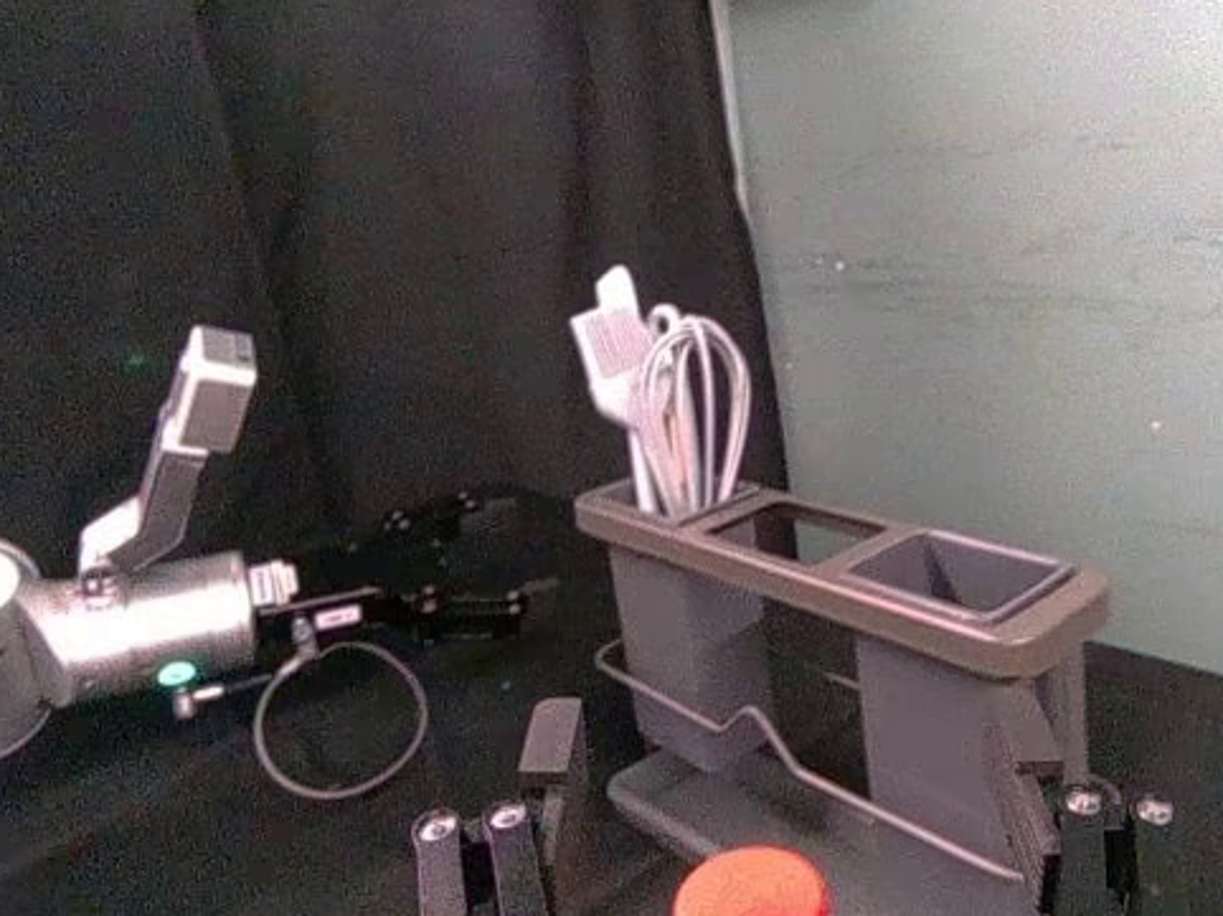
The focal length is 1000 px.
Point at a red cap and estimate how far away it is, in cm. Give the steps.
Pixel: (754, 886)
Edges: (673, 902), (826, 881)
Size in pixels = √((826 - 673)² + (902 - 881)²) = 154 px
True size ≈ 2.9 cm
Distance from the camera = focal length × true size / size in pixels = 1000 × 2.9 / 154 = 18.8 cm
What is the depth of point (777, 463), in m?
1.124
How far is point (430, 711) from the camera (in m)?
0.592
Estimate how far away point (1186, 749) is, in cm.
48.1
